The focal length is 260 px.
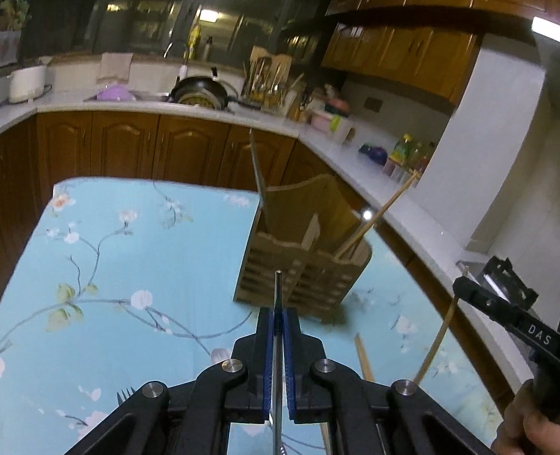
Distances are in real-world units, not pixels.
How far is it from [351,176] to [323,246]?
61.5 cm

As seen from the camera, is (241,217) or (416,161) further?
(416,161)

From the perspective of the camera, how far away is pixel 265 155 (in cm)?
133.7

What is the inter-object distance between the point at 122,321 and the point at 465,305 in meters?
0.647

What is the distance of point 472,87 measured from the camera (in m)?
0.697

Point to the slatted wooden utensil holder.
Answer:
(304, 268)

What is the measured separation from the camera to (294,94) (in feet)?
5.229

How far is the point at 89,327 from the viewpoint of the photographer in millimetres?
225

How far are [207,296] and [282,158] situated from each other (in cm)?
114.8

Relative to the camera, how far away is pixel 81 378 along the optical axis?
0.567ft

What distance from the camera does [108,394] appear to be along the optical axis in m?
0.175

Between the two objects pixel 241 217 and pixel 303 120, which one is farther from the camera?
pixel 303 120

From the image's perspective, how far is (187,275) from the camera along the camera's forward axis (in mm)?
351

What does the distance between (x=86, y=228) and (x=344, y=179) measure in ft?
2.723

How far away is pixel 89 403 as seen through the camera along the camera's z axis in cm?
15.7

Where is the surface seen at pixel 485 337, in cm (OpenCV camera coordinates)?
(44.3, 22.2, 38.3)

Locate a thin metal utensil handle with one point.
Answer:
(277, 294)

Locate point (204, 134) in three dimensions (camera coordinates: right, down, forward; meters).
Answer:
(-0.365, -0.459, 1.166)

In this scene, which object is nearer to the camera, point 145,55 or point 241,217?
point 241,217
